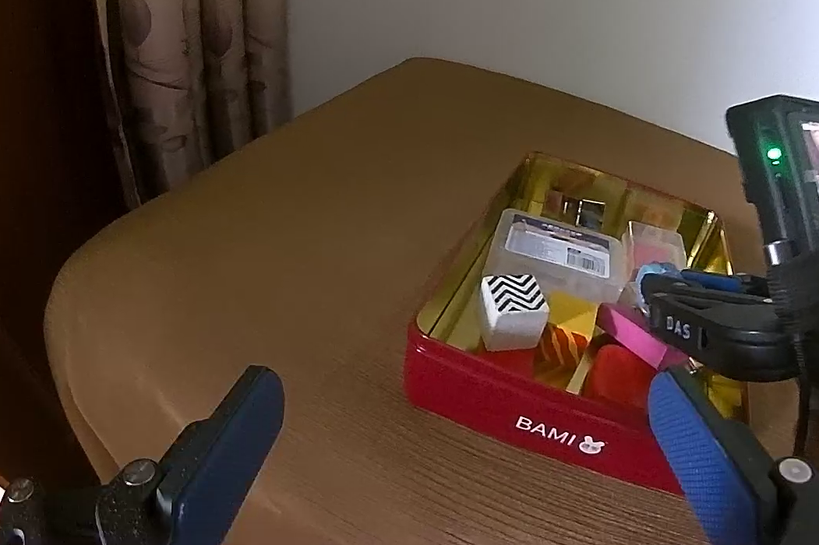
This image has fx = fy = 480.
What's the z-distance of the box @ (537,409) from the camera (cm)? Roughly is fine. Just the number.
22

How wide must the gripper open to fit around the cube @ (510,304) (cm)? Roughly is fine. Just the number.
4

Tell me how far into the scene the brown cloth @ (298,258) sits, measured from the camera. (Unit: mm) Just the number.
329

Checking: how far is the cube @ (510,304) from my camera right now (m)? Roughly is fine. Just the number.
0.25

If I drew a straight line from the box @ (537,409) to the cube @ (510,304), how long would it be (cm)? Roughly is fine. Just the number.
6

